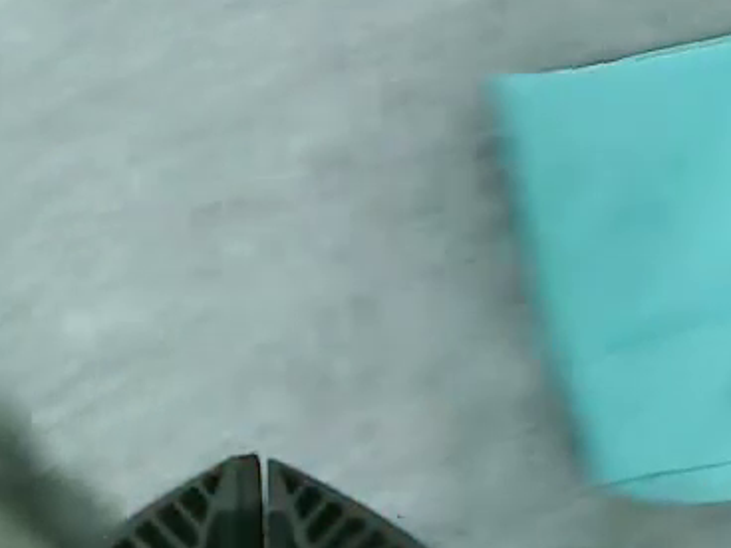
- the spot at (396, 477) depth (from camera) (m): 0.303
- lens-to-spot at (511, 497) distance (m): 0.301
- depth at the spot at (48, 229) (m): 0.325
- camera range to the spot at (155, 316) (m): 0.317
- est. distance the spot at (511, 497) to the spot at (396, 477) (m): 0.039
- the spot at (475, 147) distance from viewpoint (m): 0.324
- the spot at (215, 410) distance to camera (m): 0.309
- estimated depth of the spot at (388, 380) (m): 0.310
